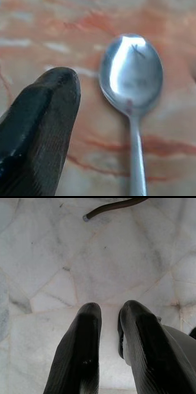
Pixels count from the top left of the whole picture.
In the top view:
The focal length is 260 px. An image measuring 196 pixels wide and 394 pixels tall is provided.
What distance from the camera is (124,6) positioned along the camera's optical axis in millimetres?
250

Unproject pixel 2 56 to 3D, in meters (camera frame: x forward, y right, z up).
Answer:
(0.207, -0.073, 0.033)

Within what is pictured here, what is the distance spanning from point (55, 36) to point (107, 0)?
0.077 meters

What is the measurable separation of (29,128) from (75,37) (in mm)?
164

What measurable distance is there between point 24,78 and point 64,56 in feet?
0.113

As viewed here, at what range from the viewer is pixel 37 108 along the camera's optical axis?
0.070 metres

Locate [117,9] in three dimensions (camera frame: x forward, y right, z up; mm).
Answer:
(247, 19, 86)

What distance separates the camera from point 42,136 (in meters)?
0.067

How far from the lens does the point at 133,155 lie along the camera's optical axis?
0.433 ft

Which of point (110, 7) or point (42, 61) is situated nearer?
point (42, 61)

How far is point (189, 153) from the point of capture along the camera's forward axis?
13.1cm

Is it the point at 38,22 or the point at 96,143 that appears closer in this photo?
the point at 96,143

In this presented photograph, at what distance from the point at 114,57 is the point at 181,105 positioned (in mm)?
54

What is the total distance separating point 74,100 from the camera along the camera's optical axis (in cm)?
9.8

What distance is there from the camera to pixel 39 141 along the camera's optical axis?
65 mm

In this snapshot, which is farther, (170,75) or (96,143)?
(170,75)

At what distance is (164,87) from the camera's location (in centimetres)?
16.7
